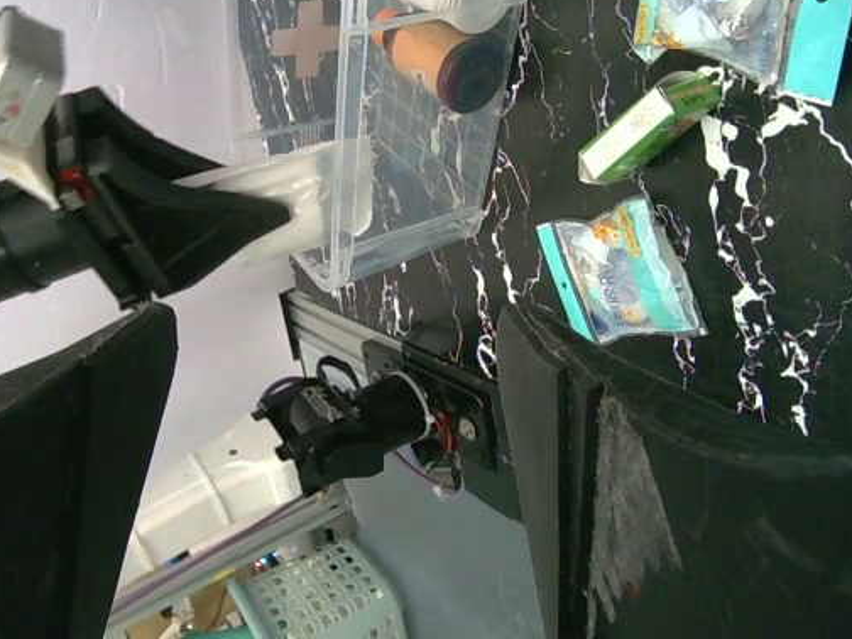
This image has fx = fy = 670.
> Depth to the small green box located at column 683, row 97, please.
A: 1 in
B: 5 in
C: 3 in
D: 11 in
D
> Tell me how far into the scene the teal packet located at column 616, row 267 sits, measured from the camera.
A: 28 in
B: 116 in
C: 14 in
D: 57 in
C
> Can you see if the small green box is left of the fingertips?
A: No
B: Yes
A
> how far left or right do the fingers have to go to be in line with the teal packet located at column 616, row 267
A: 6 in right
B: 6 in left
A
